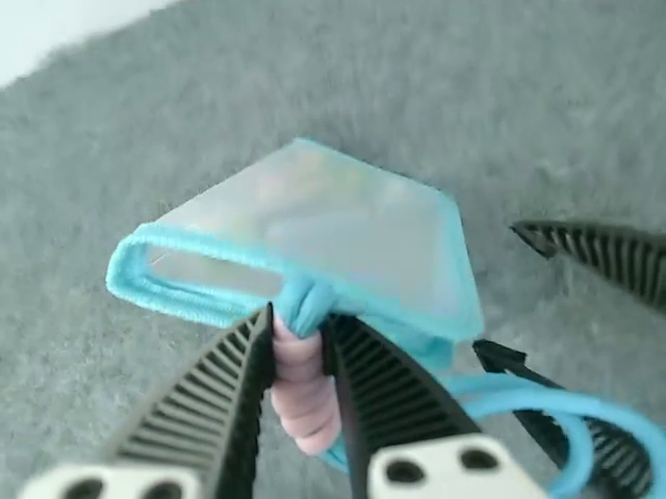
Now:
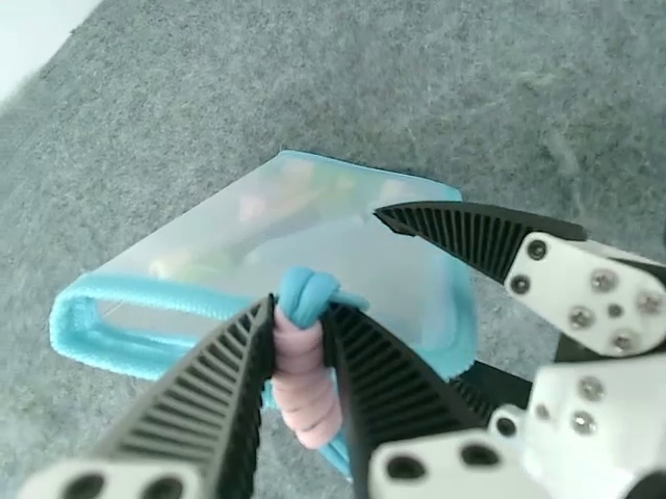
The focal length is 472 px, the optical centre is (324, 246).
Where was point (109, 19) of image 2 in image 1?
[188, 10]
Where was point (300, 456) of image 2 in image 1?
hidden
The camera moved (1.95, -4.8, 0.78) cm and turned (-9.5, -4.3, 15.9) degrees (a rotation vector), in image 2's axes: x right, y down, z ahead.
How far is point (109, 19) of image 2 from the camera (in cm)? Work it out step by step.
Same point in image 1: (188, 10)
Lens distortion: small
With the camera's turn undone = (188, 10) rotated by (9.5, 4.3, -15.9) degrees = (140, -42)
Disparity in y = -42 - 19 = -61 px
Pixels from centre = -42 - 246 = -288 px
Depth = (focal length * move down - pixels from centre * move ahead) / disparity = (472 * (-4.8) - (-288) * 0.78) / (-61) = (-2265.6 - (-224.64)) / (-61) = -2040.96 / (-61) = 33.5 cm
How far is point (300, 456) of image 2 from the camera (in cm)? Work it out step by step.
Same point in image 1: hidden, so can't triangulate
Depth: about 28.7 cm
